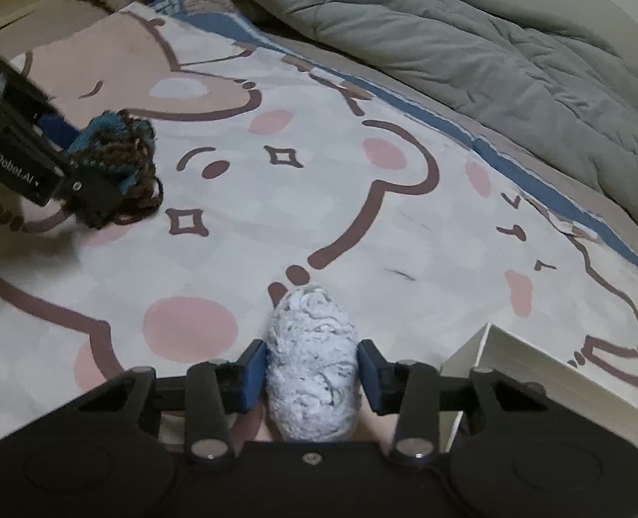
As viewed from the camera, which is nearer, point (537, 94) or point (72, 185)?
point (72, 185)

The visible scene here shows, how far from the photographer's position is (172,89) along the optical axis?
0.311 meters

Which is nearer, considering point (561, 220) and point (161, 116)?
point (161, 116)

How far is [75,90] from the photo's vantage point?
0.948ft

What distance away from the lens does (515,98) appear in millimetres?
441

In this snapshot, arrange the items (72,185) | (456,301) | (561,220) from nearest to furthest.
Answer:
(72,185)
(456,301)
(561,220)

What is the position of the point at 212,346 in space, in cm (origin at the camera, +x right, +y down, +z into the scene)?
(-5.4, 4.4, 16.9)

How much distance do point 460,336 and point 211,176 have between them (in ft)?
0.669

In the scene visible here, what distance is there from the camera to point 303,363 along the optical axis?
12.5cm

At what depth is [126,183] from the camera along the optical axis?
188mm

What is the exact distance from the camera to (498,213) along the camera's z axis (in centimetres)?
29.7

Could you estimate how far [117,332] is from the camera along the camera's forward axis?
0.518ft

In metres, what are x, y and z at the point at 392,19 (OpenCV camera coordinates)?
(0.116, -0.377, 0.450)

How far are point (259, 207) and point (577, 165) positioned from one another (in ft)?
1.694

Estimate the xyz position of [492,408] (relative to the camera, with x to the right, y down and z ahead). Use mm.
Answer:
(39, 33, 67)

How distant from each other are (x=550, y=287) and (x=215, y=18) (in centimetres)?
53.1

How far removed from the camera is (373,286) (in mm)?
216

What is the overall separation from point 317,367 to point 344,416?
2.1 cm

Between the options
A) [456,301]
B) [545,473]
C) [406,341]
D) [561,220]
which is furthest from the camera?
[561,220]

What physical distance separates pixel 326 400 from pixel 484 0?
0.876 m

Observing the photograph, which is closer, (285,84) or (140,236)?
(140,236)

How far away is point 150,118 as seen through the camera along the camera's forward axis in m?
0.276

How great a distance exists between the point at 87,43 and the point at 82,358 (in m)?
0.430
